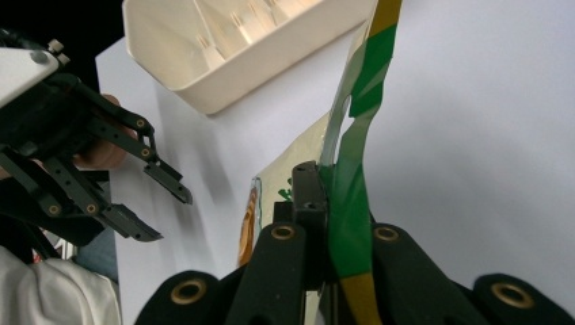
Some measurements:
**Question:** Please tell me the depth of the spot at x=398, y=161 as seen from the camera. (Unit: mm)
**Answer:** The depth of the spot at x=398, y=161 is 205 mm.

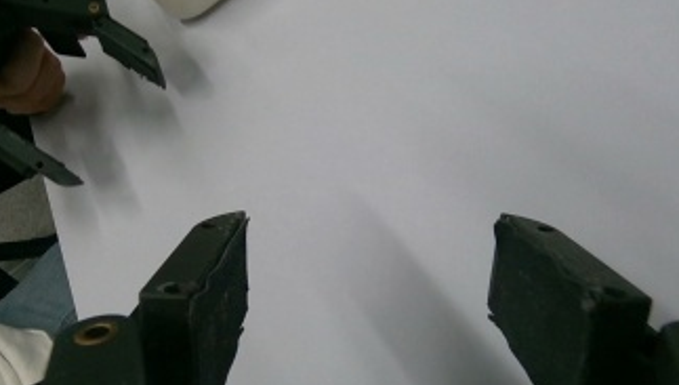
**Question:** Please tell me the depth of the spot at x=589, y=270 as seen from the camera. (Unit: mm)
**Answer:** The depth of the spot at x=589, y=270 is 75 mm.

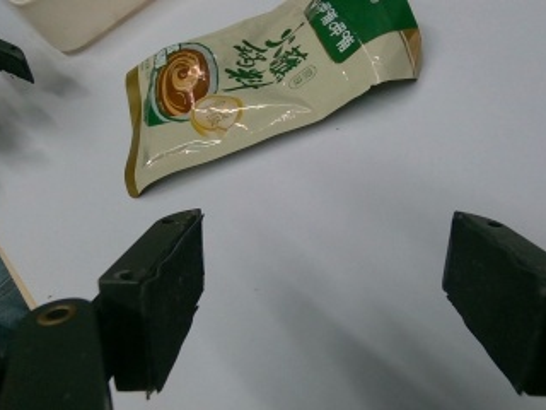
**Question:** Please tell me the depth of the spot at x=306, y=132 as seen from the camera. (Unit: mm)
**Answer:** The depth of the spot at x=306, y=132 is 194 mm.

